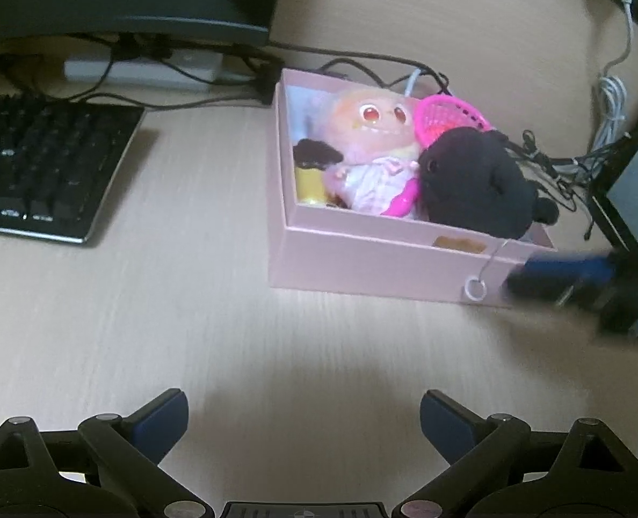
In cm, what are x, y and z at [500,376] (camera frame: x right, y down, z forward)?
(12.9, 8.0, 25.3)

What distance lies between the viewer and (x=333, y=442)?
19.3 centimetres

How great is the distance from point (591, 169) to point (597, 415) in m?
0.42

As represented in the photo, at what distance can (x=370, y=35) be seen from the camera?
0.43 meters

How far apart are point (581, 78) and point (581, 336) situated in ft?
1.25

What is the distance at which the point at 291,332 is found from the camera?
0.23 metres

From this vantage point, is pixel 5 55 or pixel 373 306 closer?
pixel 373 306

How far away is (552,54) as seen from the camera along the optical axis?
0.42m

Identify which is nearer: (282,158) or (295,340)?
(295,340)

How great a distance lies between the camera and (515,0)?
378 mm

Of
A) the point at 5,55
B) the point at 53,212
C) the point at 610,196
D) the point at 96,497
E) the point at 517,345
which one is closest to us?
the point at 96,497

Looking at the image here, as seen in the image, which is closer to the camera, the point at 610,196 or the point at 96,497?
the point at 96,497

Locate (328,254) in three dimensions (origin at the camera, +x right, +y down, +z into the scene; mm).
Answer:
(6, -3, 236)

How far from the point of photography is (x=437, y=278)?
264 mm

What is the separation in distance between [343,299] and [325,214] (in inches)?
2.71

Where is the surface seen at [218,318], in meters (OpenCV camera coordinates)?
(-0.058, 0.034, 0.226)

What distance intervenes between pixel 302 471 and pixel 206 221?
178 millimetres

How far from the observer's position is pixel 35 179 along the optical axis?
0.21 m

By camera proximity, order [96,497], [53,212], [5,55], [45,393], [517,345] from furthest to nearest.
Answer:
[5,55] → [517,345] → [53,212] → [45,393] → [96,497]

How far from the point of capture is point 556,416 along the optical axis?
242 millimetres

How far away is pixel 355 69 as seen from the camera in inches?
17.66

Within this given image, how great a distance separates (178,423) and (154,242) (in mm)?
162

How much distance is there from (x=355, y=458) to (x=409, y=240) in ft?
0.42
